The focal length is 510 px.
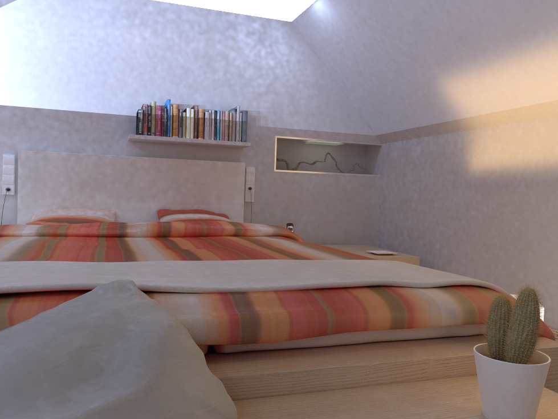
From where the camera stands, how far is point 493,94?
309 cm

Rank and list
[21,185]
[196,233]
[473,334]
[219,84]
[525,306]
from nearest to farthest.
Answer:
[525,306]
[473,334]
[196,233]
[21,185]
[219,84]

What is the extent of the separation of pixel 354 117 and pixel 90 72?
7.27 ft

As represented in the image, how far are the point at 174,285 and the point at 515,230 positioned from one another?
8.28 ft

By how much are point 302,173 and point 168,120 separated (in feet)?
4.05

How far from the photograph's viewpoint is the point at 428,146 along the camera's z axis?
394 centimetres

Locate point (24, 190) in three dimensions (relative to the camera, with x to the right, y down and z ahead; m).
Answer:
(-1.79, -0.13, 3.55)

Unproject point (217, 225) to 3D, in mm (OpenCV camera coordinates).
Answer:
(-369, 97, 3029)

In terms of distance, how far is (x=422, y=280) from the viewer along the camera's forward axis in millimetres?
1513

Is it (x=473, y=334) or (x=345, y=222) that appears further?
(x=345, y=222)

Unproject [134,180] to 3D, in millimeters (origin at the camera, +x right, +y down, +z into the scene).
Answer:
(-1089, -221, 3800)

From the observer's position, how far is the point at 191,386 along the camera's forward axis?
2.92 ft

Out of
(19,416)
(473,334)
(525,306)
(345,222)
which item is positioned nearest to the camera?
(19,416)

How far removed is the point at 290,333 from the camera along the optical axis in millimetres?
1195

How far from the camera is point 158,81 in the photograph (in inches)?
155

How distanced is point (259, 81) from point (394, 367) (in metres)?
3.35

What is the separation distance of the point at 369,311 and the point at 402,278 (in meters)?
0.30

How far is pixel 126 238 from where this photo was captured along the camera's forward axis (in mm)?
2728

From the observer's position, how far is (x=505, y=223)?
3183mm

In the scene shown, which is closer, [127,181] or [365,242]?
[127,181]

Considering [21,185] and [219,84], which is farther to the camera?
[219,84]

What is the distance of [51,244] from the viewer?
2241 millimetres

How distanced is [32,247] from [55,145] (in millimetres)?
1845
